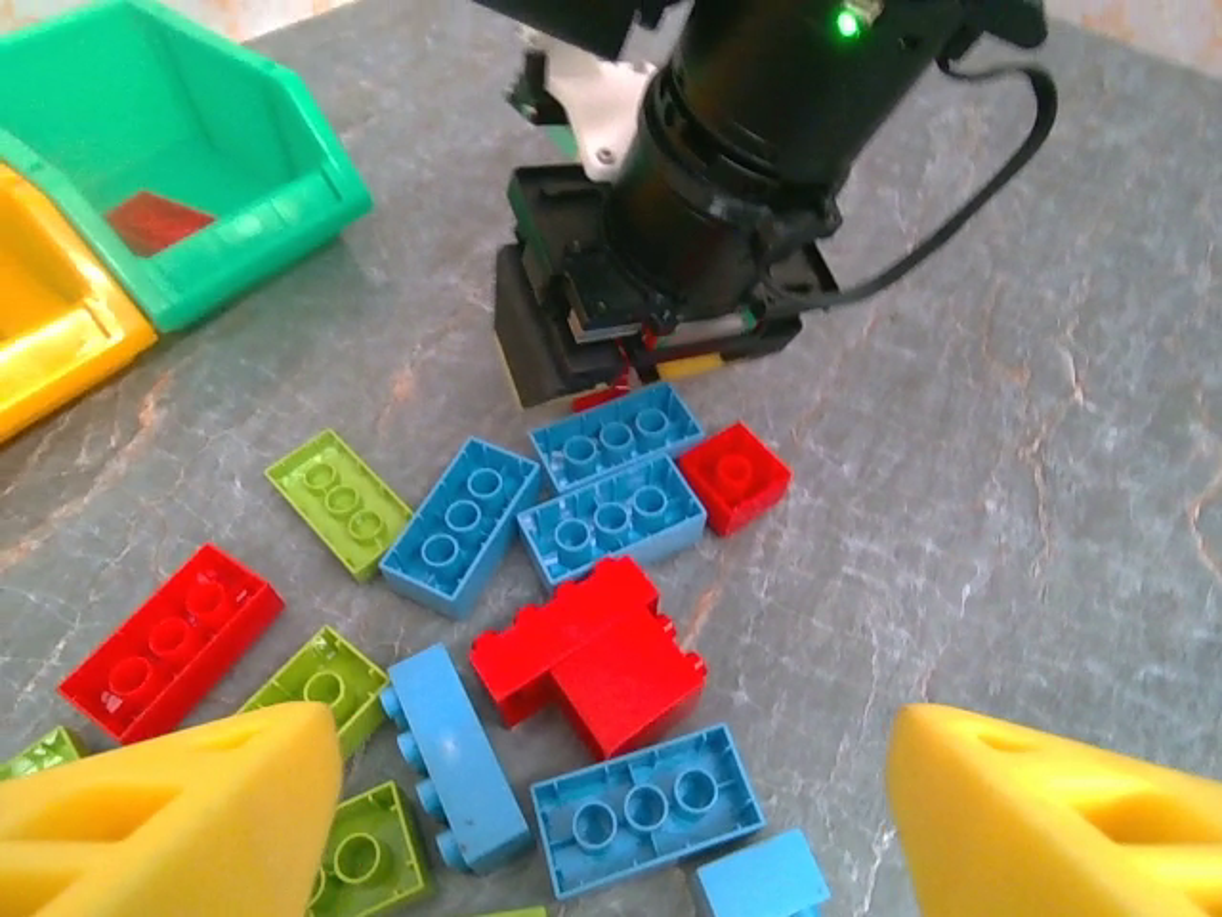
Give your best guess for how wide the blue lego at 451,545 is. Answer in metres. 0.036 metres
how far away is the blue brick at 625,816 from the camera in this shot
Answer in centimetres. Depth: 22.0 centimetres.
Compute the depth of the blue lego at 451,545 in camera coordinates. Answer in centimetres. Roughly 27.4 centimetres from the viewpoint.
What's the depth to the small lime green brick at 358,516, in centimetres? Depth: 29.2 centimetres.
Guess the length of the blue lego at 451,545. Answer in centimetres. Roughly 6.6 centimetres.
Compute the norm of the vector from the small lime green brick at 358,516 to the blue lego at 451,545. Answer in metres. Close to 0.045 metres.
